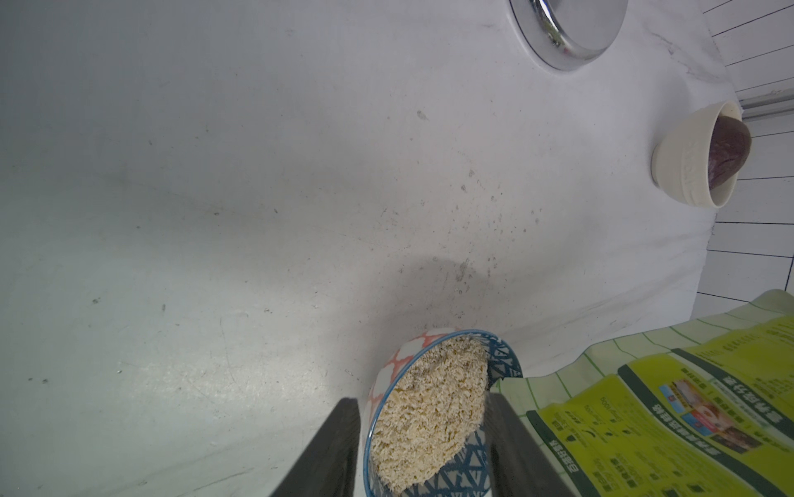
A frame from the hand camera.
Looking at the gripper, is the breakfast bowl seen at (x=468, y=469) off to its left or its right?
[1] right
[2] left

1

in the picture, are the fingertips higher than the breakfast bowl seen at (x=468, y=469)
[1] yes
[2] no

1

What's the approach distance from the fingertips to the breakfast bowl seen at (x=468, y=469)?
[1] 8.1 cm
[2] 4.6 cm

2

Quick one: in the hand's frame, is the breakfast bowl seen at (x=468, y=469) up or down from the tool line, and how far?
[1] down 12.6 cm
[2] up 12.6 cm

1

